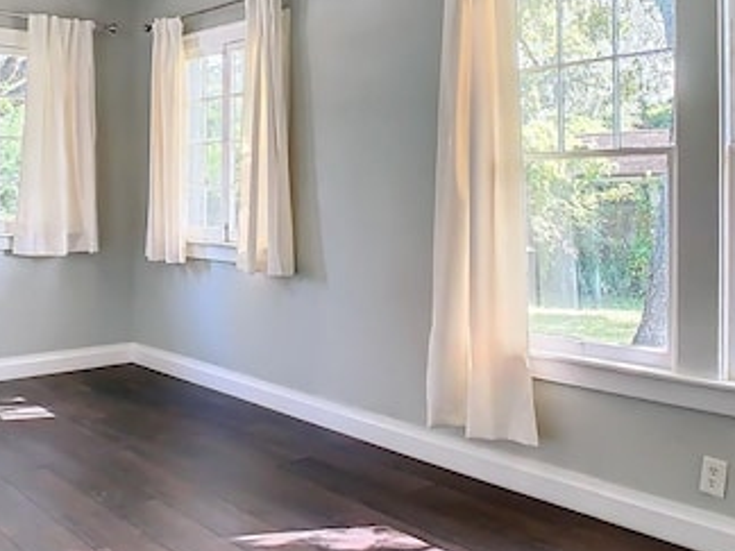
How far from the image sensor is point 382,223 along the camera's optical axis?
3815 mm

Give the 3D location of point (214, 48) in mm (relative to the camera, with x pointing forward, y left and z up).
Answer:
(4744, 941, 1393)

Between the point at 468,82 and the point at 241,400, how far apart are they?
7.72 feet

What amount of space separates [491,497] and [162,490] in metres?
1.31

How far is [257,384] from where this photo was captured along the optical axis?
180 inches

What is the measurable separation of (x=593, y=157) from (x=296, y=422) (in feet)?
6.79

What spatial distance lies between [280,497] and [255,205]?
1.64 metres

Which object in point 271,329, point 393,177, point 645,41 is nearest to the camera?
point 645,41

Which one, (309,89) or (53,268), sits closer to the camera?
(309,89)

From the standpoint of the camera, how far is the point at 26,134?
190 inches

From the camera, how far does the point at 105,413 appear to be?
169 inches

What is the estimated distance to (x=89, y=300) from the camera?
5331mm

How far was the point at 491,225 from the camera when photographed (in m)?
3.17

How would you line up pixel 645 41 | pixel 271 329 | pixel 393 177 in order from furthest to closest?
pixel 271 329
pixel 393 177
pixel 645 41

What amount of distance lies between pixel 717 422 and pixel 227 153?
118 inches

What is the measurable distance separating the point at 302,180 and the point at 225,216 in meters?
0.84

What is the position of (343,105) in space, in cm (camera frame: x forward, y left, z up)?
(394, 12, 85)

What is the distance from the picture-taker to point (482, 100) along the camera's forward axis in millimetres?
3146

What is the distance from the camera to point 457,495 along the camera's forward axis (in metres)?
3.33

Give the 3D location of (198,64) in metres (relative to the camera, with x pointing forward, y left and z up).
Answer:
(4.88, 1.07, 1.33)

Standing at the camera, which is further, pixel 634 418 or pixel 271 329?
pixel 271 329

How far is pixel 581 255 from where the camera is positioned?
3195 mm

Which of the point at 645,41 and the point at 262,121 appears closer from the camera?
the point at 645,41
